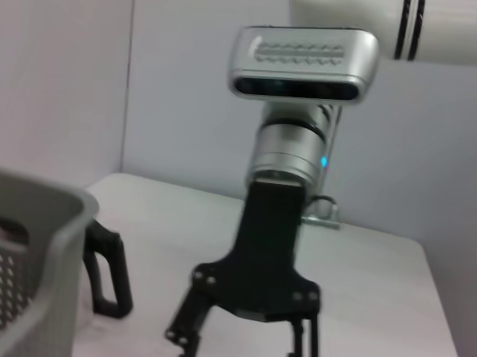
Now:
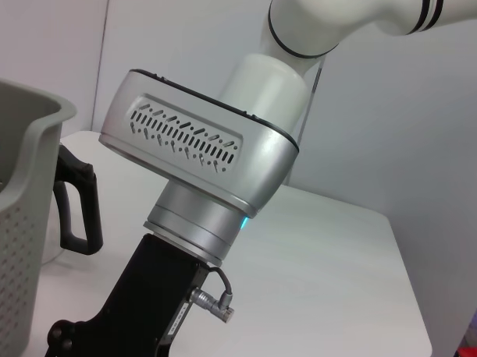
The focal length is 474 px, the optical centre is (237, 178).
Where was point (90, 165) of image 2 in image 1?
[117, 234]
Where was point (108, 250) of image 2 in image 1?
[140, 308]
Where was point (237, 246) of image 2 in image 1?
hidden
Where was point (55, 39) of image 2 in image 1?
[80, 92]
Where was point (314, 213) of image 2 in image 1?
[344, 246]
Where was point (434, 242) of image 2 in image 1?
[471, 267]
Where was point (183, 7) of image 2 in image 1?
[203, 47]
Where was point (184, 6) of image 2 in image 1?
[203, 46]
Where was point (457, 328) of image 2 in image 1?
out of view
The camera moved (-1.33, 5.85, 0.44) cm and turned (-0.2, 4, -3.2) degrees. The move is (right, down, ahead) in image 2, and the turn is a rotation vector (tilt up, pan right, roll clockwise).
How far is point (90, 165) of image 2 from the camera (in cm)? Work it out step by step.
Same point in image 1: (117, 234)
Lens distortion: small
With the camera's turn undone = (117, 234) rotated by (0.2, -4, 3.2) degrees = (78, 226)
Shift in y = 226 - 165 = 61 px
Pixels from centre = 226 - 178 = 48 px
Depth = (focal length × move down - pixels from centre × move ahead) / shift = (474 × 5.85 - 48 × 0.44) / 61 = (2772.9 - 21.12) / 61 = 2751.78 / 61 = 45.1 cm
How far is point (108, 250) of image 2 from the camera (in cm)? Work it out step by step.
Same point in image 1: (140, 308)
Lens distortion: small
With the camera's turn undone = (140, 308) rotated by (0.2, -4, 3.2) degrees = (98, 302)
Shift in y = 302 - 250 = 52 px
Pixels from centre = 302 - 178 = 124 px
Depth = (focal length × move down - pixels from centre × move ahead) / shift = (474 × 5.85 - 124 × 0.44) / 52 = (2772.9 - 54.56) / 52 = 2718.34 / 52 = 52.3 cm
